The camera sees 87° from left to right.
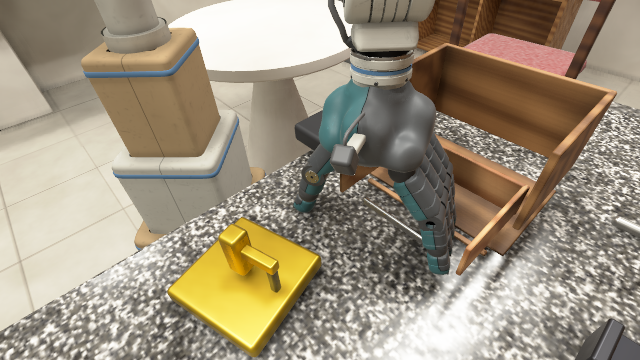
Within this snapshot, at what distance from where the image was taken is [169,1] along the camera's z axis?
117.56 inches

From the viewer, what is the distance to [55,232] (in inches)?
62.73

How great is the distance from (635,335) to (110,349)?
538mm

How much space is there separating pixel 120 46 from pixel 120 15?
56 mm

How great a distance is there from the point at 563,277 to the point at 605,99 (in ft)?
0.671

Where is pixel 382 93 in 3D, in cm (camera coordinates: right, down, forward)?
(5.8, -8.0, 31.1)

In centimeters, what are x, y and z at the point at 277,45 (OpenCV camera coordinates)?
(-15.2, -47.9, 119.6)

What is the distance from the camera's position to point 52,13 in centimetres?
250.2

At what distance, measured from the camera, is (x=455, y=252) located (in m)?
0.420

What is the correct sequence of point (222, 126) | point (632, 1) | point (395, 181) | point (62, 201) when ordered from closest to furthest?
1. point (395, 181)
2. point (222, 126)
3. point (62, 201)
4. point (632, 1)

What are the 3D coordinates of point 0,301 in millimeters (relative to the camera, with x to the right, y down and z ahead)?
(-1275, 485, 1340)

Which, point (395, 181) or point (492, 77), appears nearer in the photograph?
point (395, 181)

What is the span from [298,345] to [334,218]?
17.5 cm

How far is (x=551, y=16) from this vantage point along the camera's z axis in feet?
7.802

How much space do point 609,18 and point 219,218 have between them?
10.159 ft

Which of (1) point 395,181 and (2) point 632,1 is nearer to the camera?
(1) point 395,181

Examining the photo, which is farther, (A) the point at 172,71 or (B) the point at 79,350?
(A) the point at 172,71

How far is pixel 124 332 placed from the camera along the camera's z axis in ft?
1.194

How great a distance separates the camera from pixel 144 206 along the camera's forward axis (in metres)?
0.873

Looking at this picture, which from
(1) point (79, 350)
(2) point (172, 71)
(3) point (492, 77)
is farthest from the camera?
(2) point (172, 71)

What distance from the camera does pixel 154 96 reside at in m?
0.690

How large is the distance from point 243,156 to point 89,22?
2.602 m

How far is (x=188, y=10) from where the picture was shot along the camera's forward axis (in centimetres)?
312.8
